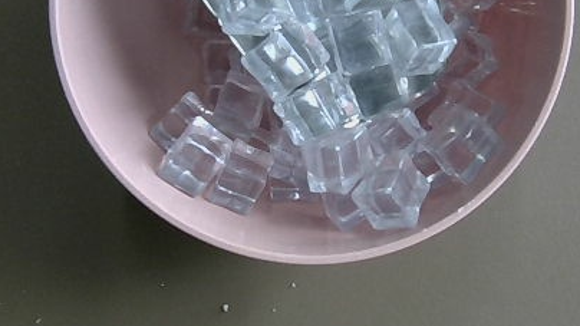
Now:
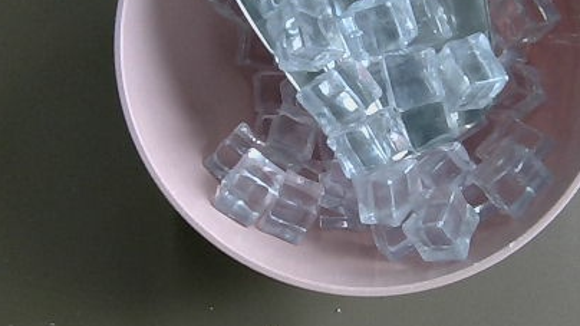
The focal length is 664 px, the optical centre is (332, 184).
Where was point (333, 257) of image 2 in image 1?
[283, 228]
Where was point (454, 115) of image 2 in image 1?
[403, 80]
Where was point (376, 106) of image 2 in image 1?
[325, 72]
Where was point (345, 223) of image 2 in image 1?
[296, 194]
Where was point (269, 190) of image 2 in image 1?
[216, 159]
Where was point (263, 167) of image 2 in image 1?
[210, 136]
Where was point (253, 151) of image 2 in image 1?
[199, 119]
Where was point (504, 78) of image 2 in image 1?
[453, 41]
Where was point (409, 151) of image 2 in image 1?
[360, 119]
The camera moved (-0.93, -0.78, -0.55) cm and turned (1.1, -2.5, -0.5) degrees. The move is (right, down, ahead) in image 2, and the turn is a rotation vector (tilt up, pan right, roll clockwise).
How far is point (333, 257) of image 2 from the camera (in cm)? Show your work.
In image 1: (283, 228)
Lens distortion: small
Corrected for the turn = (283, 228) rotated by (-1.1, 2.5, 0.5) degrees = (312, 240)
Disparity in x = 312 − 333 = -21 px
Pixels from centre = 312 − 332 = -20 px
Depth = (focal length × move right − pixels from centre × move ahead) ÷ disparity = (664 × (-0.93) − (-20) × (-0.55)) ÷ (-21) = (-617.52 − 11) ÷ (-21) = -628.52 ÷ (-21) = 29.9 cm
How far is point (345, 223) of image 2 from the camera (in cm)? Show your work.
In image 1: (296, 194)
Lens distortion: small
Corrected for the turn = (296, 194) rotated by (-1.1, 2.5, 0.5) degrees = (325, 207)
Disparity in x = 325 − 345 = -20 px
Pixels from centre = 325 − 332 = -7 px
Depth = (focal length × move right − pixels from centre × move ahead) ÷ disparity = (664 × (-0.93) − (-7) × (-0.55)) ÷ (-20) = (-617.52 − 3.85) ÷ (-20) = -621.37 ÷ (-20) = 31.1 cm
